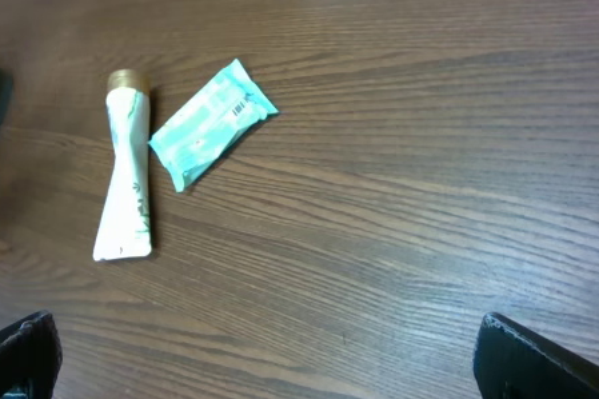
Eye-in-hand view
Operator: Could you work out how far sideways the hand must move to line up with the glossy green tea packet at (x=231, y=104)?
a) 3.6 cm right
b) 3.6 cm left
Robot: b
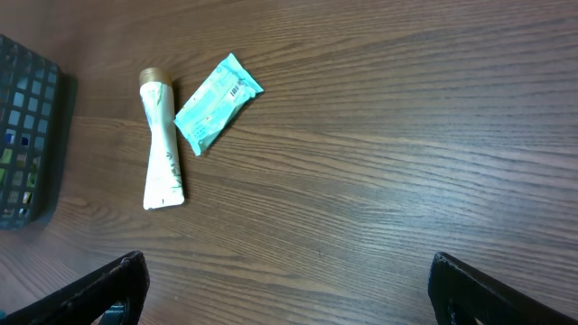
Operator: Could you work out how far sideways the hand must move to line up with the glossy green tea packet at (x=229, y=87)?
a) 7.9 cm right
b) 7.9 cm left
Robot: b
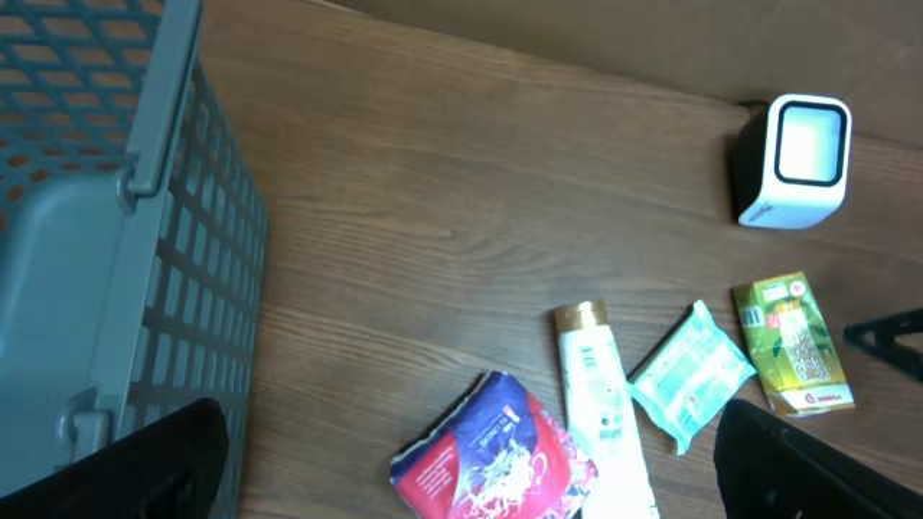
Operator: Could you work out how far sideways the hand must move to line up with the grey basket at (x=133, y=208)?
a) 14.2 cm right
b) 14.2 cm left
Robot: b
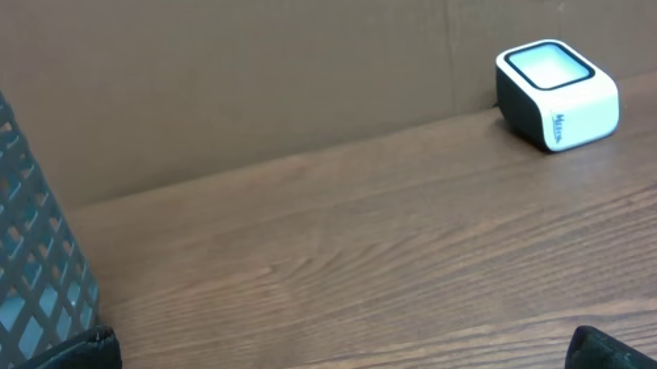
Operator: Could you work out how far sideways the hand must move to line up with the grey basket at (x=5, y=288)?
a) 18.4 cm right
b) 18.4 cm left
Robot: b
